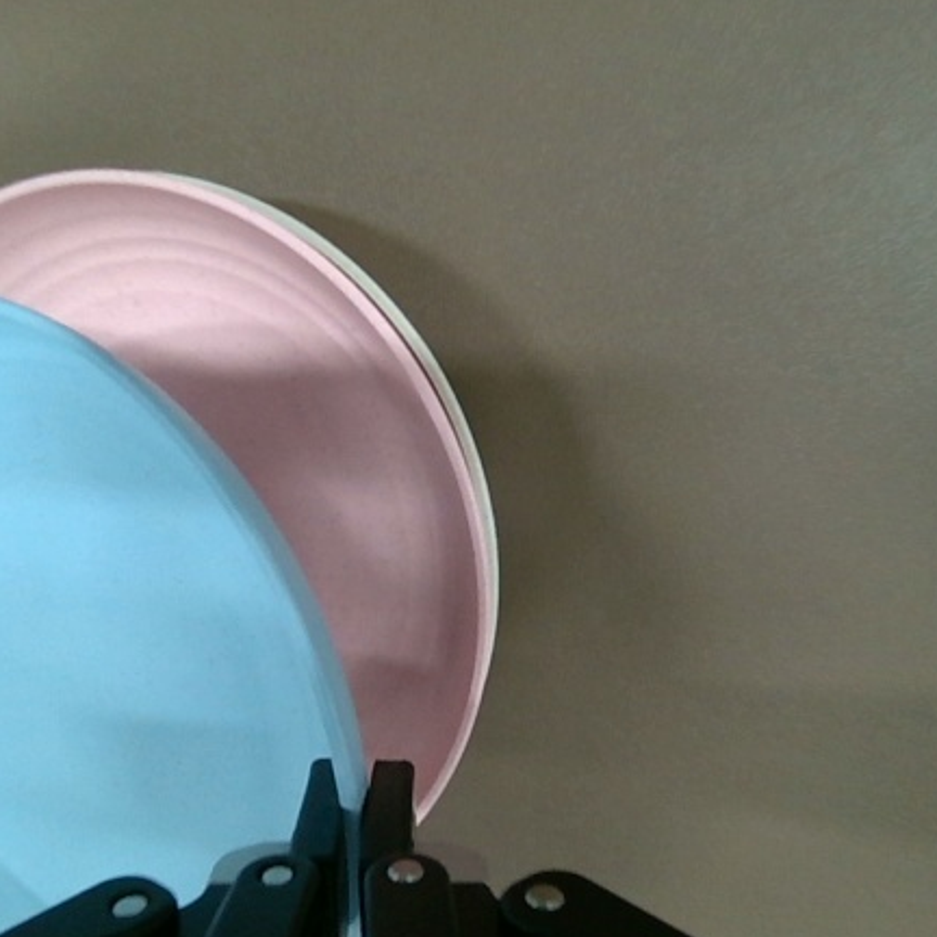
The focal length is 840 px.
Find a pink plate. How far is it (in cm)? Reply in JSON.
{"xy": [230, 304], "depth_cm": 20.1}
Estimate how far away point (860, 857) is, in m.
0.200
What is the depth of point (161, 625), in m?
0.179
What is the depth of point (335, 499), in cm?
20.9
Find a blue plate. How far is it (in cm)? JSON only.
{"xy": [48, 666], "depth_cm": 19.4}
